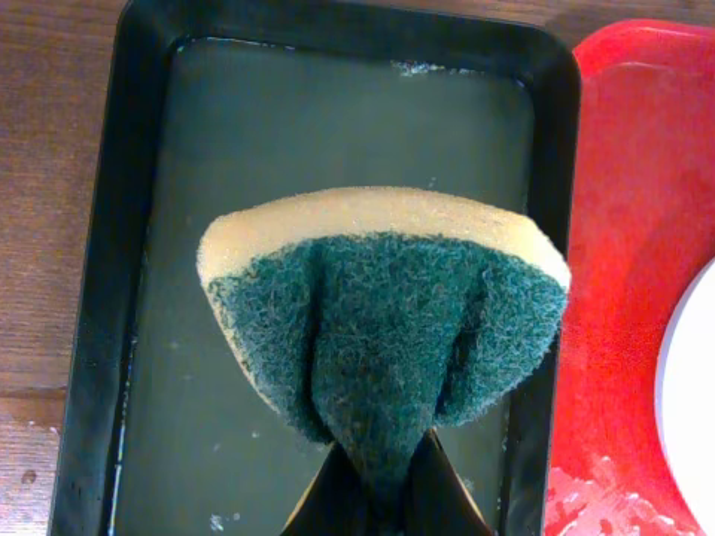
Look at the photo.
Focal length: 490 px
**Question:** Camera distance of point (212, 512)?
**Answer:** Approx. 22.2 cm

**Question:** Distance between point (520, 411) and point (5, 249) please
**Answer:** Approx. 24.9 cm

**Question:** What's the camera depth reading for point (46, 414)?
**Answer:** Approx. 23.0 cm

